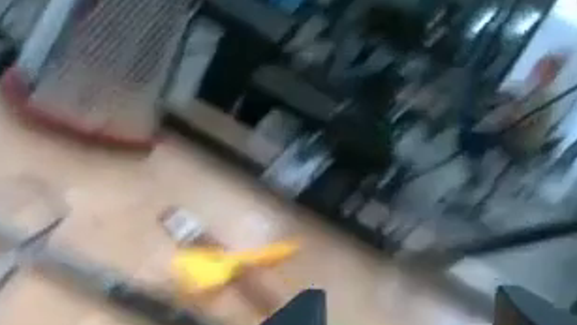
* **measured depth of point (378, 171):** 0.75 m
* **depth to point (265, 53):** 1.09 m
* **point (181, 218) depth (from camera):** 0.58 m
